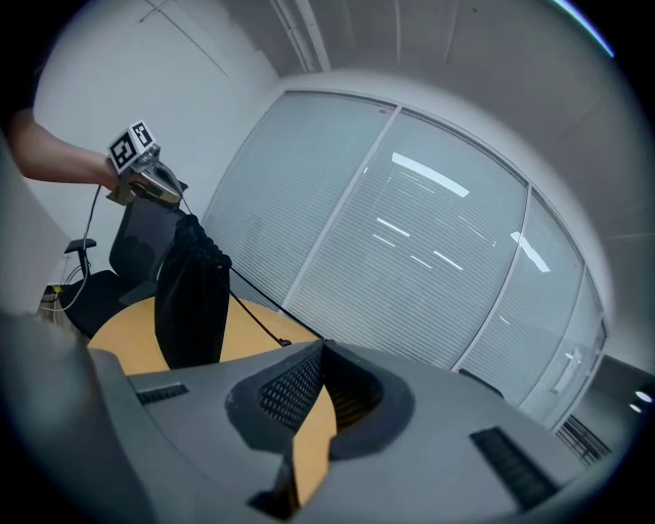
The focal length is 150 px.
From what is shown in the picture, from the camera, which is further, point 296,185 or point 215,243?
point 215,243

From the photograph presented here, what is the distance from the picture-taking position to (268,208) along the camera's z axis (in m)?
0.954

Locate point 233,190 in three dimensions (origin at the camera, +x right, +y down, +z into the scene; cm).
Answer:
(-73.6, -57.7, 103.9)

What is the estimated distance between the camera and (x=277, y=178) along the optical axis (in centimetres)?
94.2

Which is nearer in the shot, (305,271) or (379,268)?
(379,268)

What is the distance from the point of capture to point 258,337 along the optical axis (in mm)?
595

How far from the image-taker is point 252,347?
521mm

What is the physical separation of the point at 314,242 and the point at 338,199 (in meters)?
0.283

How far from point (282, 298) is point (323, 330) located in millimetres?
314

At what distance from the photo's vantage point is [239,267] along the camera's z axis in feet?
3.298

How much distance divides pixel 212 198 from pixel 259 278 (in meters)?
0.879

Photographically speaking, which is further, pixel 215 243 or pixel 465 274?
pixel 215 243

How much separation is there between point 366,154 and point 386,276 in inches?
29.01

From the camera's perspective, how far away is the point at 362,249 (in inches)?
31.79

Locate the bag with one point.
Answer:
(190, 301)

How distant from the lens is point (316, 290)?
0.868m

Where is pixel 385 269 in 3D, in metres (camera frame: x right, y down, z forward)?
(0.301, 0.028, 0.776)

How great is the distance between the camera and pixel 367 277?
2.620 ft
